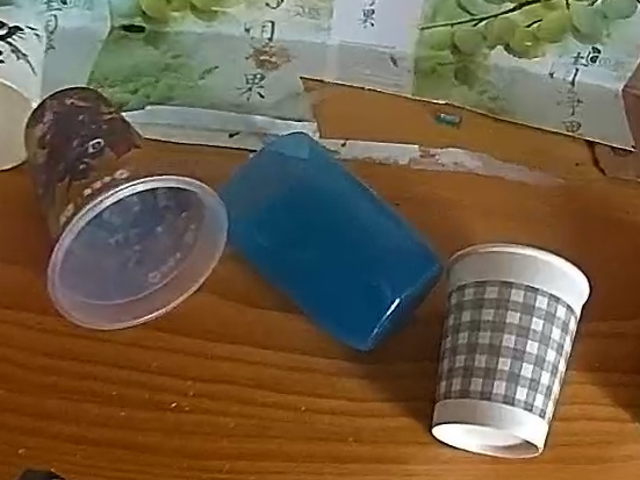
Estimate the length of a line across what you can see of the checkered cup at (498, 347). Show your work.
True size ≈ 6.0 cm
Edges: (444, 332), (566, 368)
Size in the image = √((566 - 444)² + (368 - 332)²) = 127 px
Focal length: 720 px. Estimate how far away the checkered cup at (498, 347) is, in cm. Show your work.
Depth = focal length · true size / size in the image = 720 · 6.0 / 127 = 34.0 cm
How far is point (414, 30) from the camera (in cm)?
46.3
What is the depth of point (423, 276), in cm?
33.4
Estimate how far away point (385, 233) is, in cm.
33.7
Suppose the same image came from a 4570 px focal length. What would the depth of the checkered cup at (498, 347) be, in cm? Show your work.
Depth = focal length · true size / size in the image = 4570 · 6.0 / 127 = 215.9 cm
